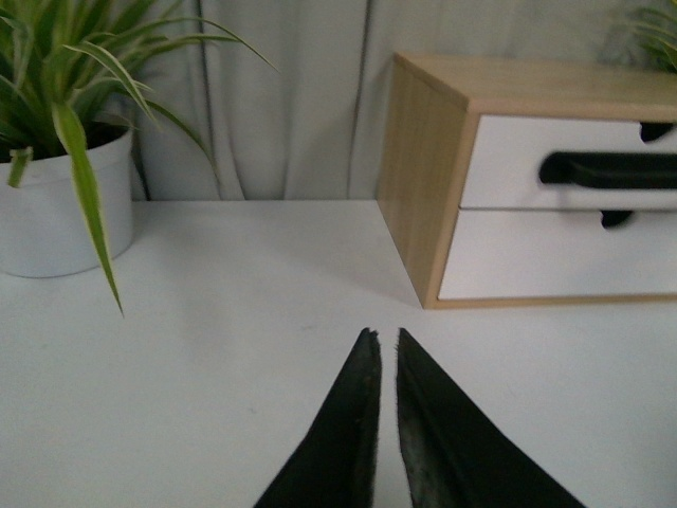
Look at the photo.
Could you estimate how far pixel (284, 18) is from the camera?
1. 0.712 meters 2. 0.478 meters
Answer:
2
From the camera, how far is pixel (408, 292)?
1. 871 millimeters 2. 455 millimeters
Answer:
2
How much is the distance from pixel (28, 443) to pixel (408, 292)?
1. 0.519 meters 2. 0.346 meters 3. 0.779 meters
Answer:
2
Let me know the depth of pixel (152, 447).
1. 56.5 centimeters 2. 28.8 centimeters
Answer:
2
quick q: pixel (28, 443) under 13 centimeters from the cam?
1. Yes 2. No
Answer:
2
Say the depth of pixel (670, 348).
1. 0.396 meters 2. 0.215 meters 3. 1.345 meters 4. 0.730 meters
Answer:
1
